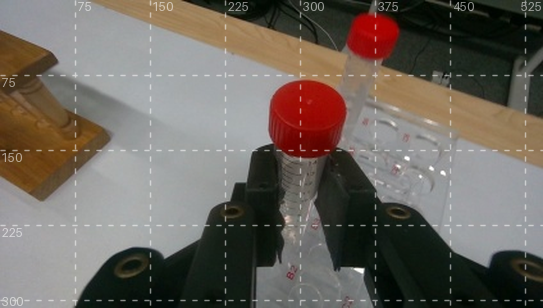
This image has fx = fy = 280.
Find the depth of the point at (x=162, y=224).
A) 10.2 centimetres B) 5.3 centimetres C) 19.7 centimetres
C)
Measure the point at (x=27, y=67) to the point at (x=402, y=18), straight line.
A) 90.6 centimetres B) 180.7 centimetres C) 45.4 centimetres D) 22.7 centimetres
B)
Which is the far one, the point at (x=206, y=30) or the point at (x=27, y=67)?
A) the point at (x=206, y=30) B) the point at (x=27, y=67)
A)
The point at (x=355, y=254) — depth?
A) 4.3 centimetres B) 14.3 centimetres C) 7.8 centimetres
C)
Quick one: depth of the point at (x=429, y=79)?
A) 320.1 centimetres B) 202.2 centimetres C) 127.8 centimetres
C)
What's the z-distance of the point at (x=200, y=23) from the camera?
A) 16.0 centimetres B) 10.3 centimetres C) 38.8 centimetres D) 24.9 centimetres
C)
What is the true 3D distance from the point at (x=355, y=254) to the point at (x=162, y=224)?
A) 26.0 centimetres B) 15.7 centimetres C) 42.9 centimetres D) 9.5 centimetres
B)
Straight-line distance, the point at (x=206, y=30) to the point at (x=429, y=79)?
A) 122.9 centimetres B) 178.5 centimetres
A)
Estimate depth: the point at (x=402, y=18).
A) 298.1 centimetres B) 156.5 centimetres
B)
